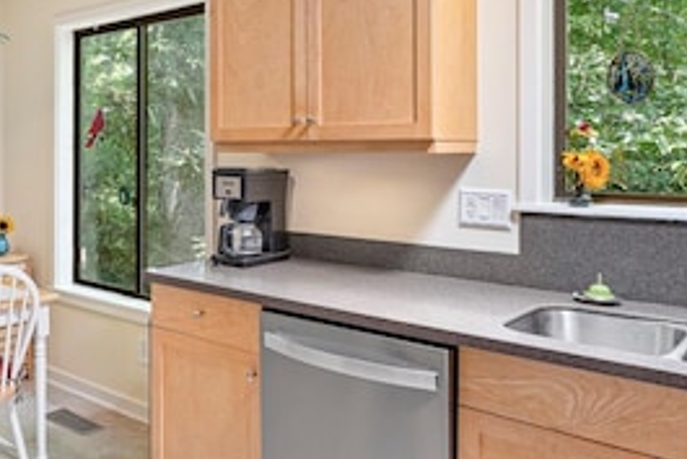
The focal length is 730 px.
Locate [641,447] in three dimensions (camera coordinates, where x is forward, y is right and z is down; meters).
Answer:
(1.66, 0.57, 0.42)

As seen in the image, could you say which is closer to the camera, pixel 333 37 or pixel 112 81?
pixel 333 37

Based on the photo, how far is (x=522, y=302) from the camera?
86.1 inches

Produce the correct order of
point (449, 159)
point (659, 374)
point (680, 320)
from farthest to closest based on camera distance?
point (449, 159)
point (680, 320)
point (659, 374)

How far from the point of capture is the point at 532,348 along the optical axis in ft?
5.65

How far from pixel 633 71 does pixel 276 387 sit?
1373mm

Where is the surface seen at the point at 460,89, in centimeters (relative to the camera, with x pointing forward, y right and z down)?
(232, 34, -44)

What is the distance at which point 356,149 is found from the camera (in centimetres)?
249

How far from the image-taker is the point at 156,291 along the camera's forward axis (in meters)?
2.46

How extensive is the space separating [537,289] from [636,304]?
27cm

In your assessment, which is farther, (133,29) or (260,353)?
(133,29)

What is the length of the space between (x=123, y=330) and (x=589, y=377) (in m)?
2.45

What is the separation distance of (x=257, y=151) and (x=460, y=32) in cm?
88

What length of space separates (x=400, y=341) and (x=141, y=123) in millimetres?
2174

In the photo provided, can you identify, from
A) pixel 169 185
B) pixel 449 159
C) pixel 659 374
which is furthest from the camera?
pixel 169 185

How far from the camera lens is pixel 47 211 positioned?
385 cm

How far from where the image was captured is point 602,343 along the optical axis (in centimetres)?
213

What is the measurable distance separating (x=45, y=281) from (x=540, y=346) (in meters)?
3.01

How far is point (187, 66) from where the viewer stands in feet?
10.9

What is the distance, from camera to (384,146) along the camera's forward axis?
2385 mm

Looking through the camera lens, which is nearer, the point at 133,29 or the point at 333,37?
the point at 333,37

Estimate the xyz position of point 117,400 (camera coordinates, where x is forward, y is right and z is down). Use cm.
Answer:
(359, -115, 85)

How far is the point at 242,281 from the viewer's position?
233 centimetres
